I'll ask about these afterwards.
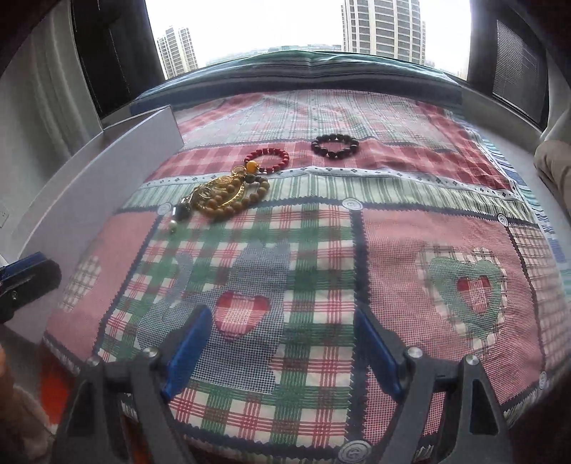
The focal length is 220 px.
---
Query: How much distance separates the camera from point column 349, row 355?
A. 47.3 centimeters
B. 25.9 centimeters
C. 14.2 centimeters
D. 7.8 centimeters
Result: C
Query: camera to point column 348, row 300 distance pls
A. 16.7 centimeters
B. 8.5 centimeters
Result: A
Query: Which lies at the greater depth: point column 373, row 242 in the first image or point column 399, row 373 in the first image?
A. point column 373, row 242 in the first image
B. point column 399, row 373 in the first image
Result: A
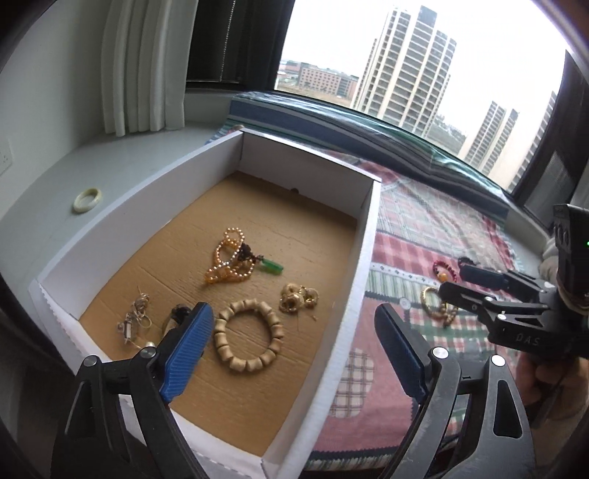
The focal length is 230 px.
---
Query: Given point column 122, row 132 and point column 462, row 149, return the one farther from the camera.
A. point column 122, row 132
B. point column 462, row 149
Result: B
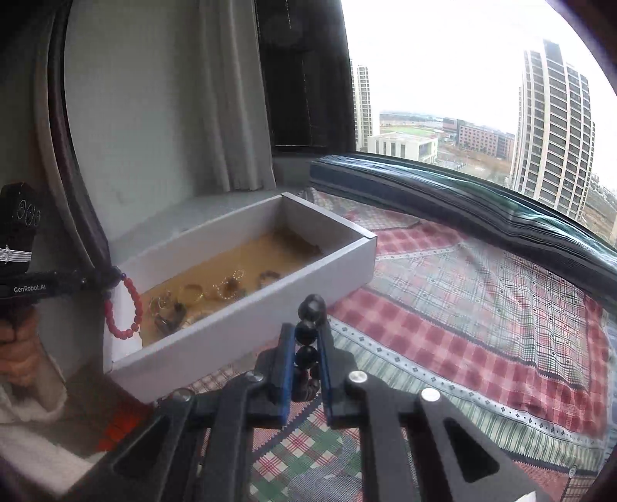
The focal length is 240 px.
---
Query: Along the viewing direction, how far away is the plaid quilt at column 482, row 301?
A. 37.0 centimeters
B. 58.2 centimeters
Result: A
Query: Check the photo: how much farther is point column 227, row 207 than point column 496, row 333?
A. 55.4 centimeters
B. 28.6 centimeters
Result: A
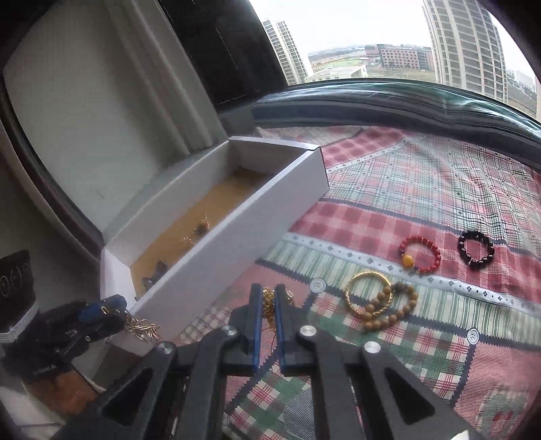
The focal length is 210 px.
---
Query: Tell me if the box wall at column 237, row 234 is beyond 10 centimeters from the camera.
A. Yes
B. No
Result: A
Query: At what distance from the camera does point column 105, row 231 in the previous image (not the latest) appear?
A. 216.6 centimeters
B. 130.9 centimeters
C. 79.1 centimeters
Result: C
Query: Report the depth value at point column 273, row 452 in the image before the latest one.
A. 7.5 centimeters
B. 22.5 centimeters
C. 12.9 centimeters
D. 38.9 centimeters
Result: B
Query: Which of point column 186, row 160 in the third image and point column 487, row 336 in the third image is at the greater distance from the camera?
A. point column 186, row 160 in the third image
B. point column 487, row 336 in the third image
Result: A
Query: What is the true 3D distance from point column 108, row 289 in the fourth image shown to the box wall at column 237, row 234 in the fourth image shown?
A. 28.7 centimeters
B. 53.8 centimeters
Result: A
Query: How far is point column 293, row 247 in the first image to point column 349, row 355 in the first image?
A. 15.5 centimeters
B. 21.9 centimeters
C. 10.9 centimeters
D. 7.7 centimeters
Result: C
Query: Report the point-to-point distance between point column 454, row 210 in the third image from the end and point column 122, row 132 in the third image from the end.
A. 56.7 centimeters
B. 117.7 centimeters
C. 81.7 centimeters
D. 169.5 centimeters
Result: B
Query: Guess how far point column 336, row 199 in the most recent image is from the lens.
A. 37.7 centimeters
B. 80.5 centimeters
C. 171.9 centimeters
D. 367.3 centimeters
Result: A
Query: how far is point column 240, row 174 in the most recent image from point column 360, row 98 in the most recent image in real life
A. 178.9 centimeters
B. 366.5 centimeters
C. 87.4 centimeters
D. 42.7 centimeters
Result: D
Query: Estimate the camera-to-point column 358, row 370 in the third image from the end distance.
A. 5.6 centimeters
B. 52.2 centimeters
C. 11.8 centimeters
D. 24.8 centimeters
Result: D
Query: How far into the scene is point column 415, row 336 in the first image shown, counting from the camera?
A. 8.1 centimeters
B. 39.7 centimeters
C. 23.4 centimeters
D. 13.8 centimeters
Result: D
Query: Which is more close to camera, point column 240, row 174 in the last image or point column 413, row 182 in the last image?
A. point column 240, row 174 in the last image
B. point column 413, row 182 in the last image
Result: B
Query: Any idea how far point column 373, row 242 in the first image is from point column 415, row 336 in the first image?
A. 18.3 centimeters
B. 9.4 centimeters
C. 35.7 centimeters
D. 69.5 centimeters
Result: B
